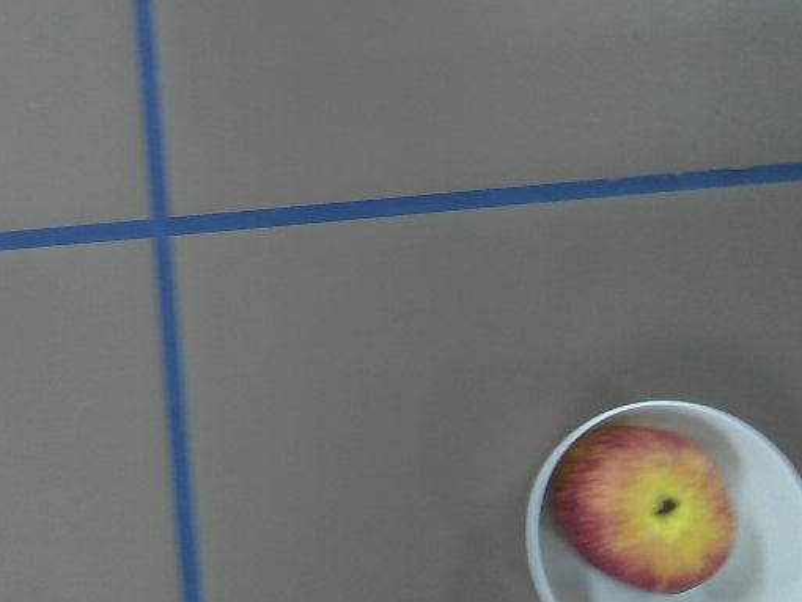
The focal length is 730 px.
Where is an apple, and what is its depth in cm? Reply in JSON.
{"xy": [637, 494], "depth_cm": 31.9}
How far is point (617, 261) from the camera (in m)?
0.366
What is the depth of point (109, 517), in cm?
35.7
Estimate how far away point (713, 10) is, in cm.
38.3
